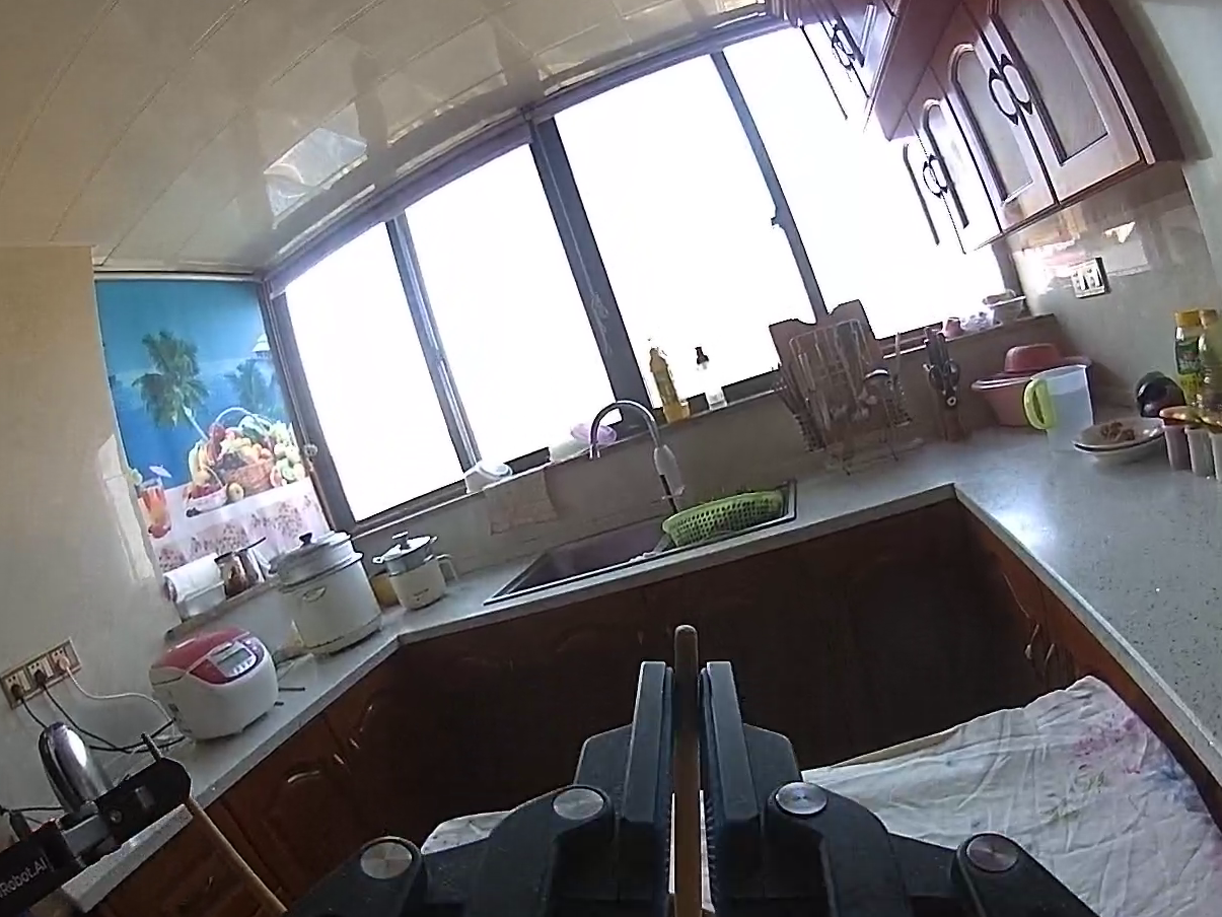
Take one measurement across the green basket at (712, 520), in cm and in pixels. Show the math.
Real size ≈ 29.9 cm
Edges: (665, 534), (784, 500)
Apparent size = √((784 − 665)² + (534 − 500)²) = 124 px
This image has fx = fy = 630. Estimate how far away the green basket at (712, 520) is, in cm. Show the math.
Depth = focal length × real size ÷ apparent size = 630 × 29.9 ÷ 124 = 151.9 cm
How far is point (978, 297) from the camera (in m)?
1.79
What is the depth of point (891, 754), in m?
0.55
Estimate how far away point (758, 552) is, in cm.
133.9
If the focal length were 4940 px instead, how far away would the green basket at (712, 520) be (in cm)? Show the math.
Depth = focal length × real size ÷ apparent size = 4940 × 29.9 ÷ 124 = 1191.2 cm
